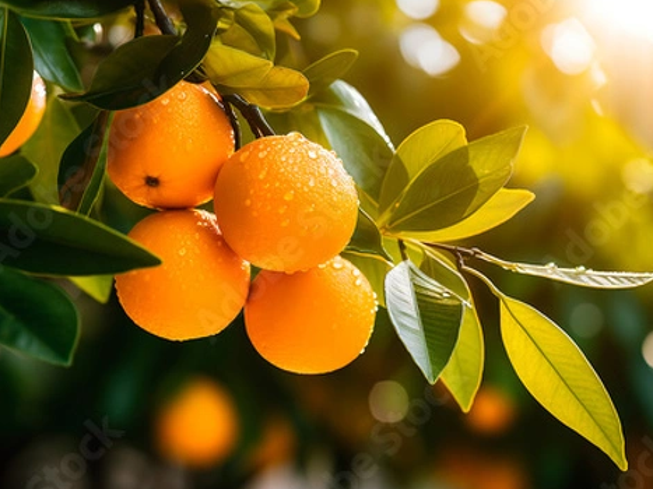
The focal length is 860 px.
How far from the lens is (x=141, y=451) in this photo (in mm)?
1666

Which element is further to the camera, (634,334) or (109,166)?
(634,334)

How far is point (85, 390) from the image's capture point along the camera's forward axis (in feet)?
4.93

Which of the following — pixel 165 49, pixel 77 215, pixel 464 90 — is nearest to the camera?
pixel 77 215

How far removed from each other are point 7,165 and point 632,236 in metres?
1.21

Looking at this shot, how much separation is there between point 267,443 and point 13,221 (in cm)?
119

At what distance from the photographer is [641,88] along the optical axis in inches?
34.5

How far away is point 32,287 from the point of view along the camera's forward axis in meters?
0.47

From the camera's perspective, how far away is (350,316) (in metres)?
0.60

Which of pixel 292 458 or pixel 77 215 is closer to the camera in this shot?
pixel 77 215

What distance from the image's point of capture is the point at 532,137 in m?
1.46

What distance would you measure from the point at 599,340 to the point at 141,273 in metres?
1.18

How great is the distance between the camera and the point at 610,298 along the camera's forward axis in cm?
154

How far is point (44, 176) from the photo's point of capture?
2.74 feet

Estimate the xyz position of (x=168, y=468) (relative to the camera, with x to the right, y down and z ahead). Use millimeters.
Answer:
(-329, 467, 1776)

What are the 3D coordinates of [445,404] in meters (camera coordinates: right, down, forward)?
(0.23, 0.31, 1.68)

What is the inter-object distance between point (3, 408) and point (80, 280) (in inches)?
26.7

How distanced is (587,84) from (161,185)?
3.08ft

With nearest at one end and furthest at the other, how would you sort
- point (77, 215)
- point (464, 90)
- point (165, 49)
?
1. point (77, 215)
2. point (165, 49)
3. point (464, 90)

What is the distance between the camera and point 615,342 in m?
1.55

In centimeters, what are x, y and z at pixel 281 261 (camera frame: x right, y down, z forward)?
(-3, 1, 55)

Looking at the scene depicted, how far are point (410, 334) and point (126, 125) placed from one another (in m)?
0.26

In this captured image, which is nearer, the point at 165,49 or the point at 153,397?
the point at 165,49
